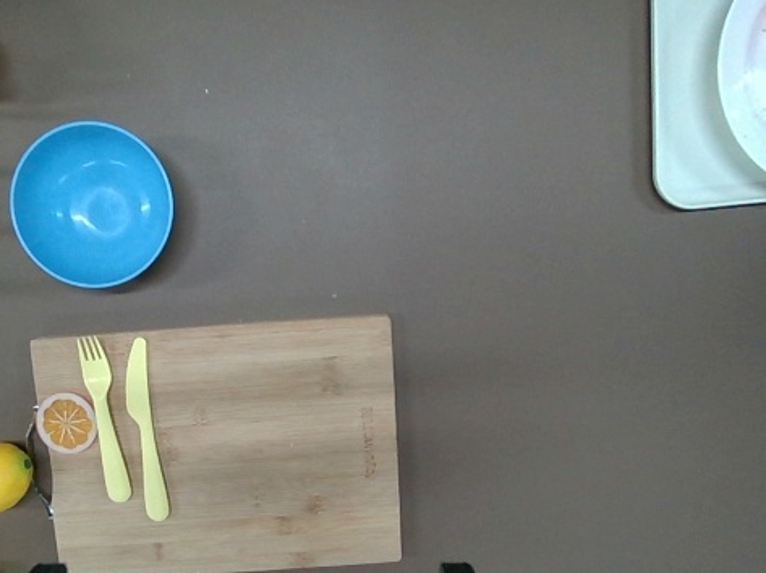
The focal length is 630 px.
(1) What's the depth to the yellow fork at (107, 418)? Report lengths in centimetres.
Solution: Around 57.5 cm
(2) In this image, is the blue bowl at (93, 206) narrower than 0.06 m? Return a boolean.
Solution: False
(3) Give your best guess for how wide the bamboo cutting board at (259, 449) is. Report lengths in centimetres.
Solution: Around 32.4 cm
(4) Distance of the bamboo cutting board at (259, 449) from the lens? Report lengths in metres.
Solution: Around 0.586 m
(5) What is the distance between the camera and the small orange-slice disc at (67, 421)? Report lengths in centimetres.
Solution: Around 57.8 cm
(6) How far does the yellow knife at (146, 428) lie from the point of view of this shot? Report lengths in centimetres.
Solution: Around 57.9 cm
